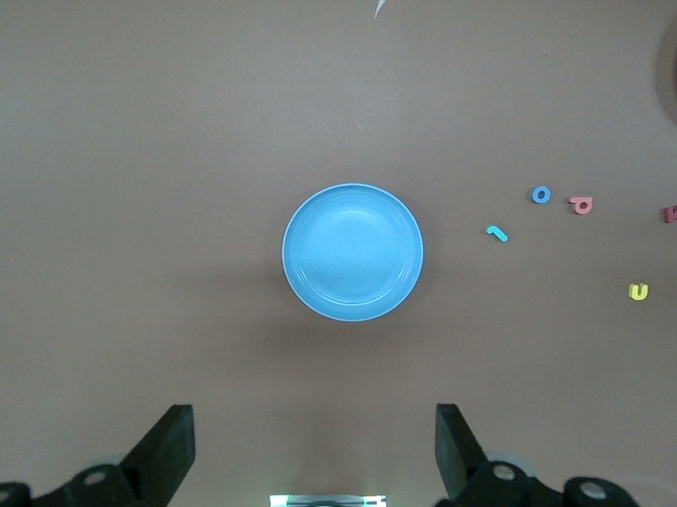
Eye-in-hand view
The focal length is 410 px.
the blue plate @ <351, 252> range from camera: 59.2cm
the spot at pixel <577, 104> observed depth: 56.3cm
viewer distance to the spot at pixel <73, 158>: 56.7cm
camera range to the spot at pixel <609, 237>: 60.1cm
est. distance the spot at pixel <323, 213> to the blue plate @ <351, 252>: 6.9cm
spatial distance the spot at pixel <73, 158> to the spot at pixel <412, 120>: 47.4cm
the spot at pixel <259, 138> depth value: 56.6cm
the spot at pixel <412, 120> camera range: 56.4cm
